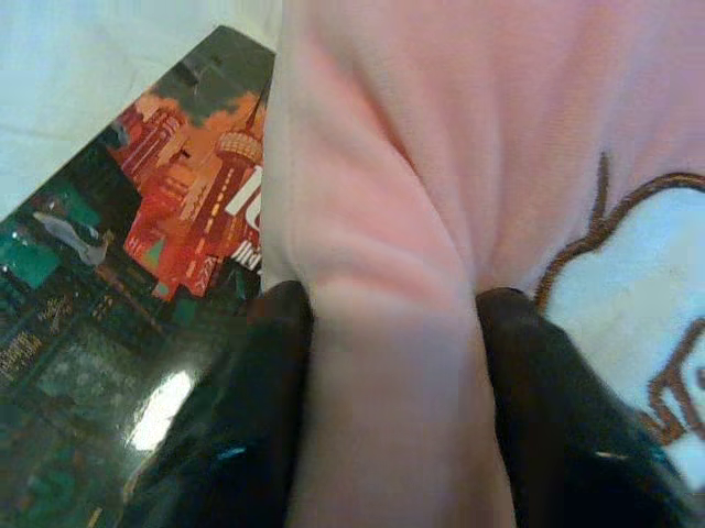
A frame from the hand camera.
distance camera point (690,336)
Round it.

~4 inches

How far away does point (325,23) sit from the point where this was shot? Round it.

~4 inches

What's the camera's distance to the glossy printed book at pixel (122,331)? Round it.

~5 inches

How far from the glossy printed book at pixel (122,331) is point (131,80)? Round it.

~4 inches

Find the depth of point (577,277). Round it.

~4 inches

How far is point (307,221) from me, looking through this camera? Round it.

~4 inches

